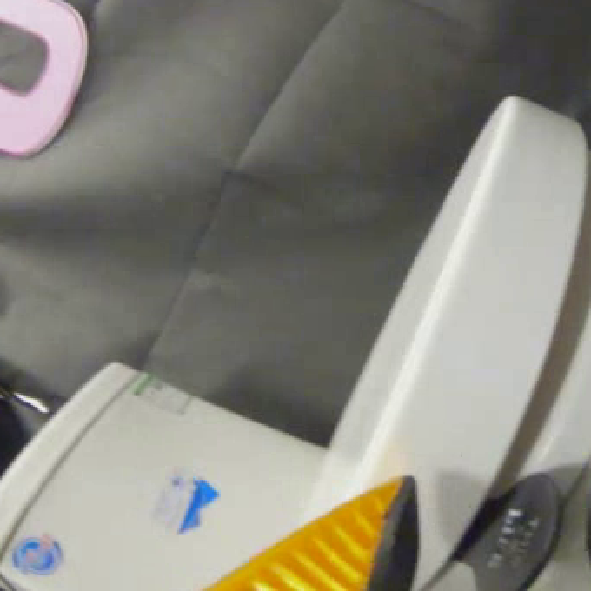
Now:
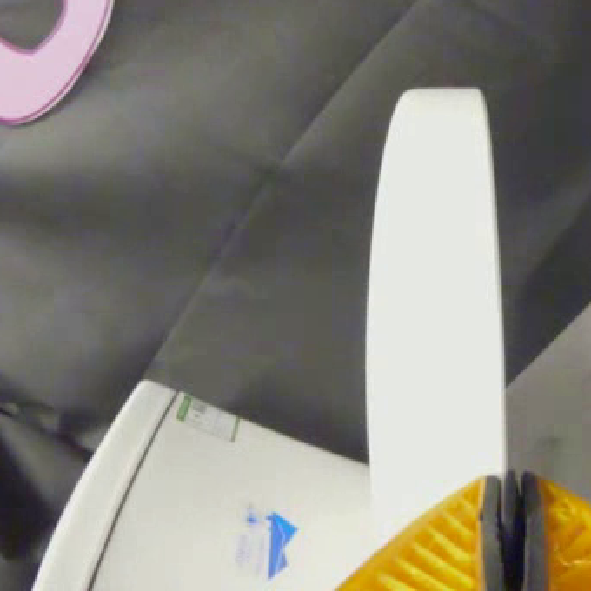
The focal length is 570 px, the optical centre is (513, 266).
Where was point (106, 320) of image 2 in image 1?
[111, 320]
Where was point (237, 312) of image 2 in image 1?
[219, 306]
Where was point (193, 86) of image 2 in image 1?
[160, 107]
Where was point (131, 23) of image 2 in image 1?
[104, 59]
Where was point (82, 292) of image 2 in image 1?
[90, 298]
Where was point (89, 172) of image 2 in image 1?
[85, 193]
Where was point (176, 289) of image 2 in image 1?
[165, 289]
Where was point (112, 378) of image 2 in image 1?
hidden
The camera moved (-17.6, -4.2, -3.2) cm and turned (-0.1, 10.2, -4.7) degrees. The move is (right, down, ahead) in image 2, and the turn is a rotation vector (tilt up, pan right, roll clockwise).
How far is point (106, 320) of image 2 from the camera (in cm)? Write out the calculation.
Same point in image 1: (111, 320)
Lens distortion: too large to triangulate
Depth by eye ~ 58.6 cm
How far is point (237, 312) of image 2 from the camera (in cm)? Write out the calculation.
Same point in image 1: (219, 306)
Lens distortion: too large to triangulate
Depth by eye ~ 64.4 cm
